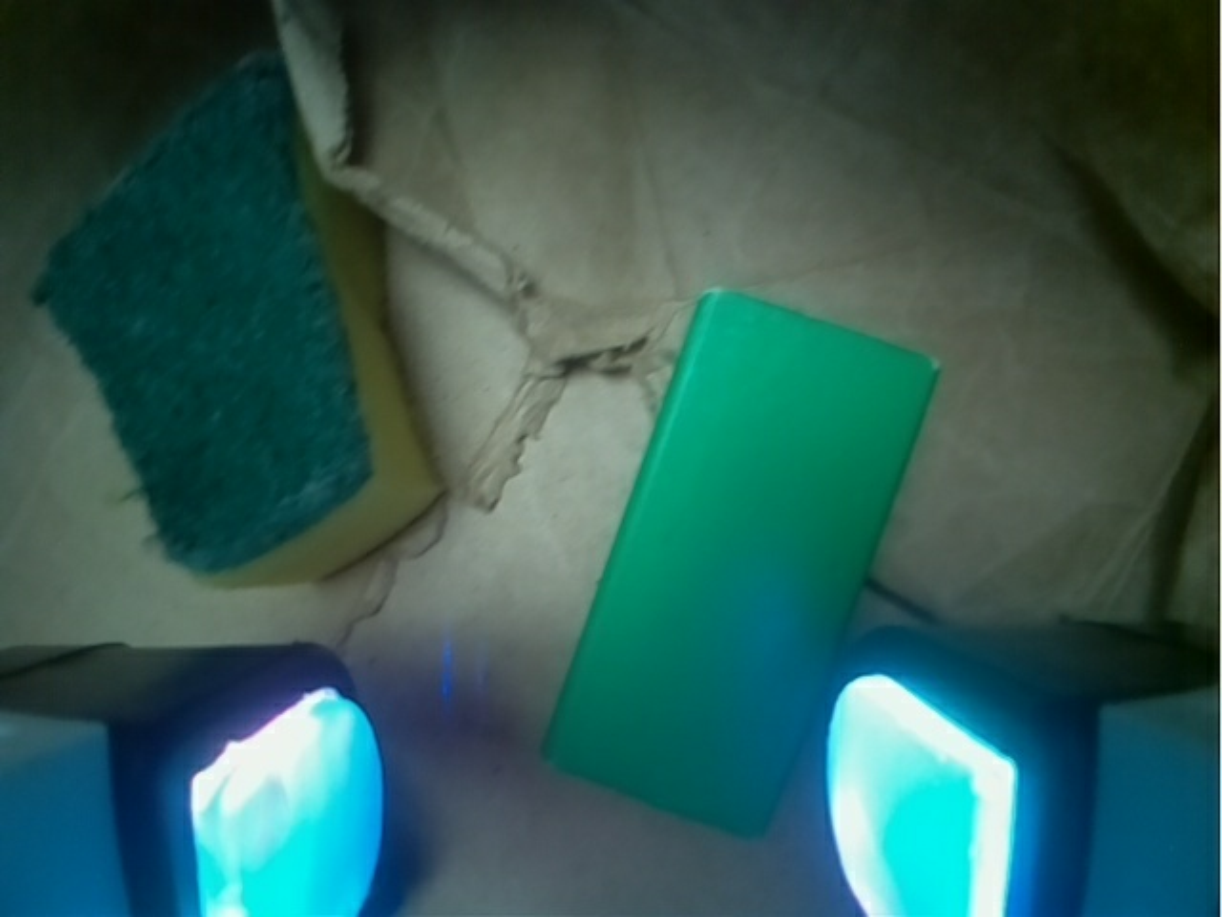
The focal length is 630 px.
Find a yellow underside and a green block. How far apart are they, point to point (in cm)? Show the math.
Yellow underside: pixel (401, 488), depth ≈ 7.8 cm
Green block: pixel (791, 415), depth ≈ 7.1 cm
Difference in the image plane ≈ 4.7 cm
Depth difference = 7.8 - 7.1 = 0.7 cm
Distance = √(difference in the image plane² + depth difference²) = √(4.7² + 0.7²) = 4.8 cm
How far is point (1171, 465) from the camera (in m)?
0.080
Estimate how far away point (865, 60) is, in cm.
8.9
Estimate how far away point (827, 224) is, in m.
0.090
